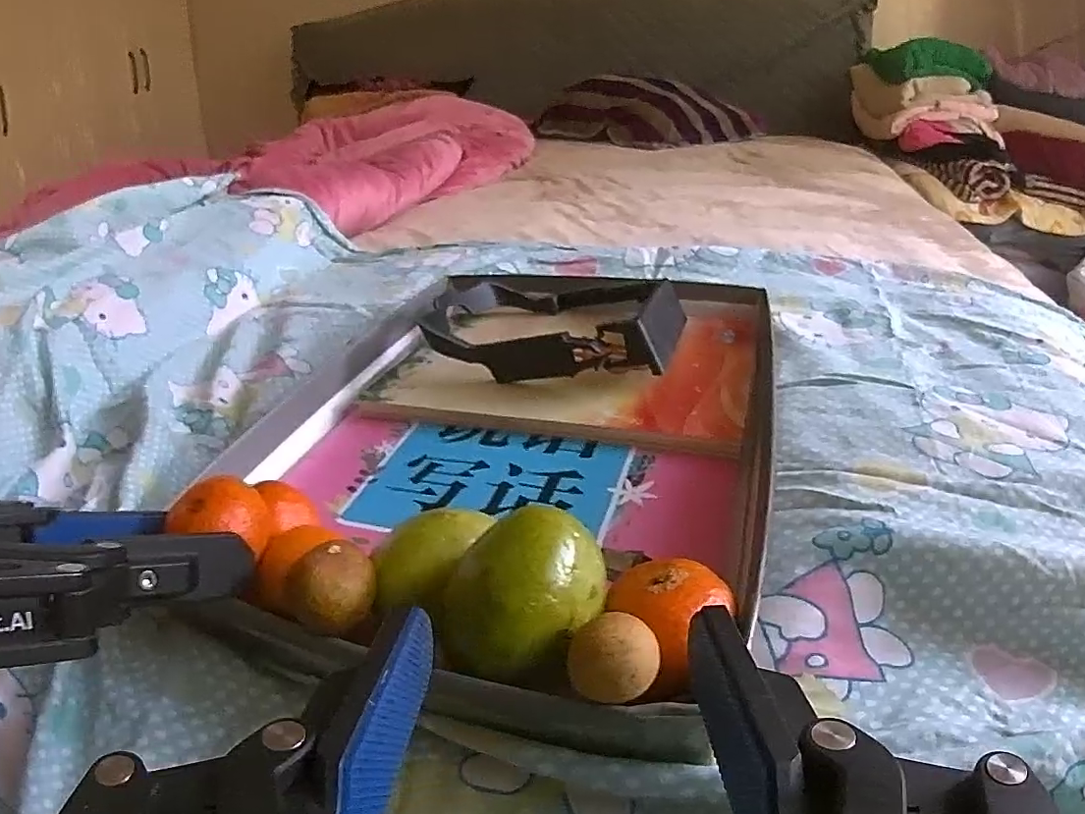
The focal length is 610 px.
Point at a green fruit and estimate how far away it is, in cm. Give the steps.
Pixel: (529, 579)
Opposite edges: (456, 668), (583, 525)
Size in pixels = √((583 - 456)² + (668 - 525)²) = 191 px
Actual size ≈ 5.1 cm
Depth = focal length × actual size / size in pixels = 610 × 5.1 / 191 = 16.3 cm
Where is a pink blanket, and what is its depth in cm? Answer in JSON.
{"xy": [366, 167], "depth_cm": 75.7}
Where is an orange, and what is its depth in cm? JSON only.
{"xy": [219, 504], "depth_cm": 16.8}
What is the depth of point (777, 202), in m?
0.75
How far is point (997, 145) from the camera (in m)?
1.13
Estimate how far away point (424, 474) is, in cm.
27.0
